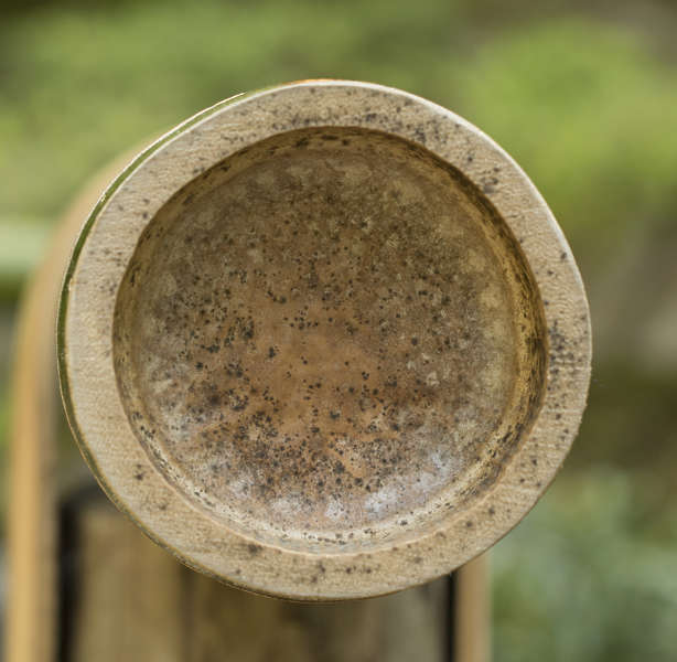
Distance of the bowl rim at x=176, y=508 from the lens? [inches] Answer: 7.5 inches.
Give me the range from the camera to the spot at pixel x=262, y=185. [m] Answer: 0.211 meters.
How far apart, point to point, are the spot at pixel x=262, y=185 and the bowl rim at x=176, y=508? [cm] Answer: 5.9 centimeters.
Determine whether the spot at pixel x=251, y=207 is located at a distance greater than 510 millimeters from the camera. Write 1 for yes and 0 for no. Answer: 0
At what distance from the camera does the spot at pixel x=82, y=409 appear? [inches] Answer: 7.5 inches.
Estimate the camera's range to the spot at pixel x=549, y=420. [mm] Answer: 195 millimeters.
